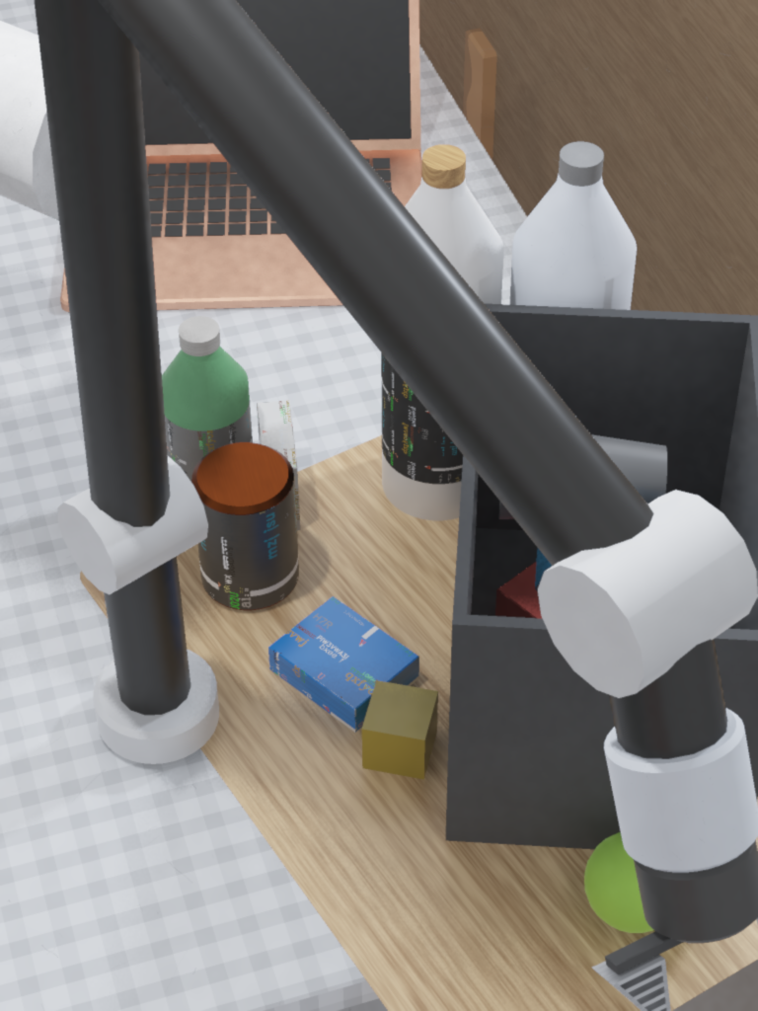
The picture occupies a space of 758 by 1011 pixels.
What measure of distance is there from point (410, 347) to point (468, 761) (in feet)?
1.525

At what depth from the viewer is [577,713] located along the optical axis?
124.9cm

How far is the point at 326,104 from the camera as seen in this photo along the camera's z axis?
188.2cm

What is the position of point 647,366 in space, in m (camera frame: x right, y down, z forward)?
(0.191, -0.098, 1.428)

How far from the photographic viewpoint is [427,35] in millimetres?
2847

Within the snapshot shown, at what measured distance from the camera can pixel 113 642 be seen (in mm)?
1352

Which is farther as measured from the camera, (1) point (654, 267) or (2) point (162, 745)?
(1) point (654, 267)

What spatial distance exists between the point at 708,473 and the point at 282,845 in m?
0.425

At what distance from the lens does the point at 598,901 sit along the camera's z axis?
127.8cm

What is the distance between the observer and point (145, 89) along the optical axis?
187.4cm

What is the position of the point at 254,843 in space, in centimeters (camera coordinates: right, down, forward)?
(-8.4, 22.8, 135.5)

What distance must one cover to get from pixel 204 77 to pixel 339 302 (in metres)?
0.835

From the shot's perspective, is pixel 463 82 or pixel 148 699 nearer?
pixel 148 699

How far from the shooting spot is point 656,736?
35.08 inches

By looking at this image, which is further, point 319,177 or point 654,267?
point 654,267

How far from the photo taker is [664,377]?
143.4 cm

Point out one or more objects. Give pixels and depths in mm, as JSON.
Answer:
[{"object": "can", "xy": [248, 525], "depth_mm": 1433}, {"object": "box", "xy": [341, 661], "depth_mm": 1432}]

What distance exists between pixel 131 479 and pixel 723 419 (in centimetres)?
46.6
